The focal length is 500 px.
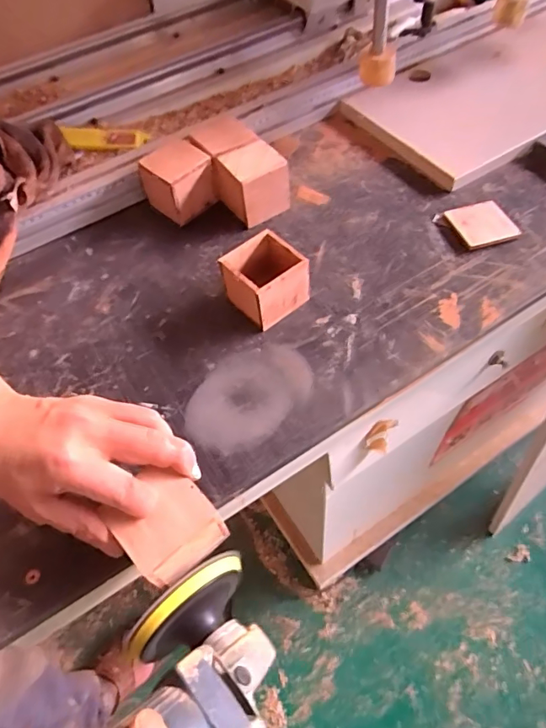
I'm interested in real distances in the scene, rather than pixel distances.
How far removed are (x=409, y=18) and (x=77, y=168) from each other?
1.939 feet

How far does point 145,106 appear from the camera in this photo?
70.0 centimetres

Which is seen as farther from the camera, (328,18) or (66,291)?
(328,18)

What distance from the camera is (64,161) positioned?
0.59 m

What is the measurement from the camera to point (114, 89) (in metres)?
0.69

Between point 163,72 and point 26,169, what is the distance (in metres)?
0.27

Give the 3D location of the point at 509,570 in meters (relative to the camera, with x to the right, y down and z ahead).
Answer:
(0.531, 0.465, 1.129)

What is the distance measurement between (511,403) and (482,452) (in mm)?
181

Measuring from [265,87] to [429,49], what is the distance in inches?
9.64

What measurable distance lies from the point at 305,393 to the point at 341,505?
2.037 feet

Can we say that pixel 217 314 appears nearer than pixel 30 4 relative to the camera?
Yes

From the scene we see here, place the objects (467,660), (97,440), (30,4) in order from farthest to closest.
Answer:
(467,660)
(30,4)
(97,440)

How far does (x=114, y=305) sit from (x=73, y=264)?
0.292 ft

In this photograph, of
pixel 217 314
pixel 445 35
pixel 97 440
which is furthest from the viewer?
pixel 445 35

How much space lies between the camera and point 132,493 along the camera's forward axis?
0.33 metres

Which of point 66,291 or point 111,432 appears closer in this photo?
point 111,432

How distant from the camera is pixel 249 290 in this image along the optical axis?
0.46 metres

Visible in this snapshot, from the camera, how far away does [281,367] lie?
0.47 m

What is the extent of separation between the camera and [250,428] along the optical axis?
438mm

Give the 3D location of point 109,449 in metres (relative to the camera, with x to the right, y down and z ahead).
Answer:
(-0.110, 0.058, 0.340)

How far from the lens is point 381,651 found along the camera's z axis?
104.0cm

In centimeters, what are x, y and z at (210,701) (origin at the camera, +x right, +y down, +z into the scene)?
(-3.7, 19.9, 29.6)

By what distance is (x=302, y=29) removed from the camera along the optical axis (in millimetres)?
766
